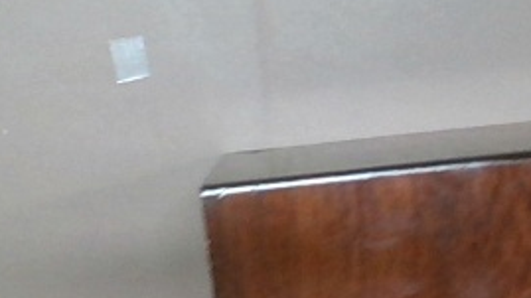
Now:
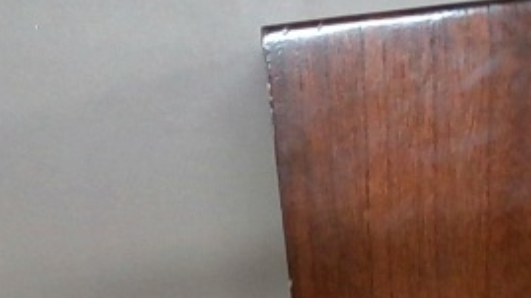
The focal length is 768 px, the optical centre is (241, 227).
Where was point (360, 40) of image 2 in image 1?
[292, 201]
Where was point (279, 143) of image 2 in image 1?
[217, 293]
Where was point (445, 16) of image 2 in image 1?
[371, 178]
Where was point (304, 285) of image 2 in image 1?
out of view
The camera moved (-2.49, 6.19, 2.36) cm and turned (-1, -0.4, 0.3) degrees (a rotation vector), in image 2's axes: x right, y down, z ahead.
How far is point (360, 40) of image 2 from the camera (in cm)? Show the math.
Same point in image 1: (292, 201)
Lens distortion: small
Without the rotation = (292, 201) rotated by (1, 0.4, -0.3) degrees = (297, 187)
Shift in y = 187 - 40 = 147 px
Pixels from centre = 187 - 227 = -40 px
Depth = (focal length * move down - pixels from centre * move ahead) / shift = (768 * 6.19 - (-40) * 2.36) / 147 = (4753.92 - (-94.4)) / 147 = 4848.32 / 147 = 33.0 cm
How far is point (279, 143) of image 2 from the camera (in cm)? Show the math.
Same point in image 1: (217, 293)
Lens distortion: small
Without the rotation = (217, 293) rotated by (1, 0.4, -0.3) degrees = (223, 280)
Shift in y = 280 - 143 = 137 px
Pixels from centre = 280 - 227 = 53 px
Depth = (focal length * move down - pixels from centre * move ahead) / shift = (768 * 6.19 - 53 * 2.36) / 137 = (4753.92 - 125.08) / 137 = 4628.84 / 137 = 33.8 cm
